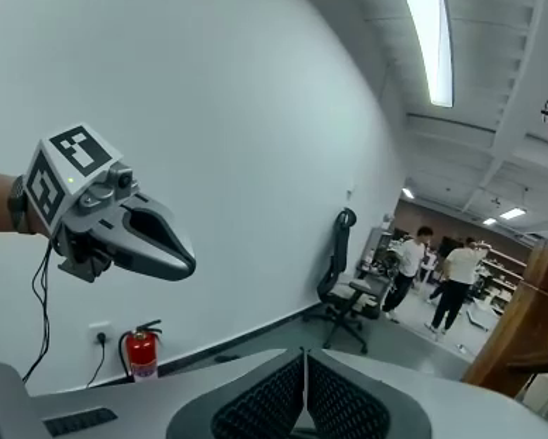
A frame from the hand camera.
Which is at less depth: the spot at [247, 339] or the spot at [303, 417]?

spot at [303, 417]

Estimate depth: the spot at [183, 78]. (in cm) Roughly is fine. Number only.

69

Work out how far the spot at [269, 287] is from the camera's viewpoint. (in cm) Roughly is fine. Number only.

145

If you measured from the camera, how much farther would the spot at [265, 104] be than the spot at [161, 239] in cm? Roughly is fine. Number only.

72

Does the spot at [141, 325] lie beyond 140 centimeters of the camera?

no

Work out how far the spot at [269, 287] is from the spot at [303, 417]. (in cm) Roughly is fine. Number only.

86

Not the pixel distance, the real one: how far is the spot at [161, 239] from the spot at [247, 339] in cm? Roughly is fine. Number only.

148

